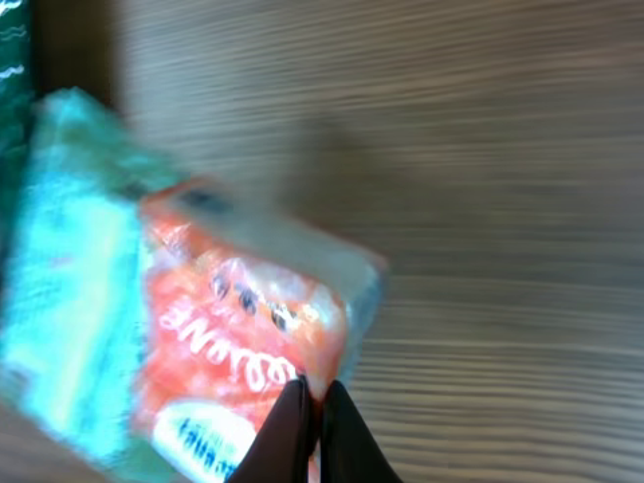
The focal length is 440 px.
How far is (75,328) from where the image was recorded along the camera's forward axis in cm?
13.8

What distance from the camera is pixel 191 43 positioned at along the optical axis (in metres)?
0.226

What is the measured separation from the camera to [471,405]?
22.7cm

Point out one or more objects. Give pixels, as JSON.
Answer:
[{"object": "packet", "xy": [199, 309]}]

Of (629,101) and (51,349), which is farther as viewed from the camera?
(629,101)

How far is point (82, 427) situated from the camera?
143 mm

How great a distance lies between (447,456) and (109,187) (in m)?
0.217

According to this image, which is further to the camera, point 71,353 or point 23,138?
point 23,138

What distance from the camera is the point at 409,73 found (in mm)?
200

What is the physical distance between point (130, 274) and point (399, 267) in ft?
0.445

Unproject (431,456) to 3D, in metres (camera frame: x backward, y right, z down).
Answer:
(-0.240, 0.060, 0.119)

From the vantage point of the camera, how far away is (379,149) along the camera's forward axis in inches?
8.30

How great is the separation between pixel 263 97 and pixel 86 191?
4.61 inches

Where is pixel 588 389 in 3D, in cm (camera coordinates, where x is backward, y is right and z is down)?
(-20.9, 12.7, 7.1)

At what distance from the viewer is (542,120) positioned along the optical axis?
0.189m

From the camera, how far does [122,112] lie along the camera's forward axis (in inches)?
9.70

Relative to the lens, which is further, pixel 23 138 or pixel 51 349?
pixel 23 138

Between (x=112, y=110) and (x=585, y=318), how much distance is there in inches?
10.69
